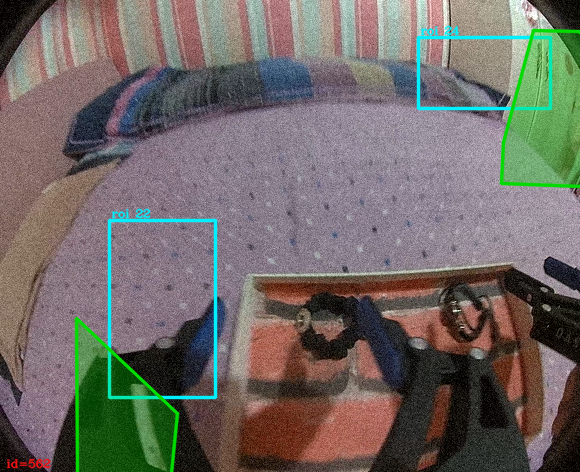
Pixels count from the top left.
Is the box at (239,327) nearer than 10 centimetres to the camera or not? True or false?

false

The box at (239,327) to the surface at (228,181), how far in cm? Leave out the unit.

27.7

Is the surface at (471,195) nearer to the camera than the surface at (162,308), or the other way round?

surface at (162,308)

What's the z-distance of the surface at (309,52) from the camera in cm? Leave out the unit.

99.6

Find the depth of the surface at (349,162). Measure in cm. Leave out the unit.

38.3

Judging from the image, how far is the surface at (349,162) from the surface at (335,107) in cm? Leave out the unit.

35.4

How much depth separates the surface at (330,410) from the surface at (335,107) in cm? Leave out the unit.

46.1

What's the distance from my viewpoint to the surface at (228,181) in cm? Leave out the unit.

38.1

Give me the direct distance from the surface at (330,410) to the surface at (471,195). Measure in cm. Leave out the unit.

41.0

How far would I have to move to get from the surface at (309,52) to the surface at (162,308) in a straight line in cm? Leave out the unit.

144.4

